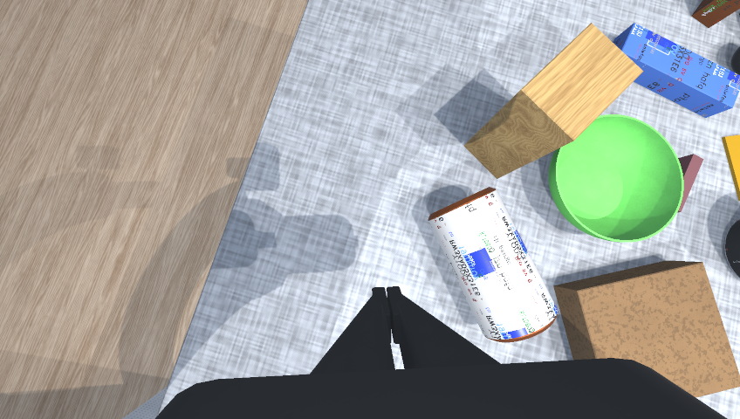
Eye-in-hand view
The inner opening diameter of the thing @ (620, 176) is 11.6 centimeters.
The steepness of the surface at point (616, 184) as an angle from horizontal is 0°.
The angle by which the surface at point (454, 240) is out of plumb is 37°.
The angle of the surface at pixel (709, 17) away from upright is 0°.
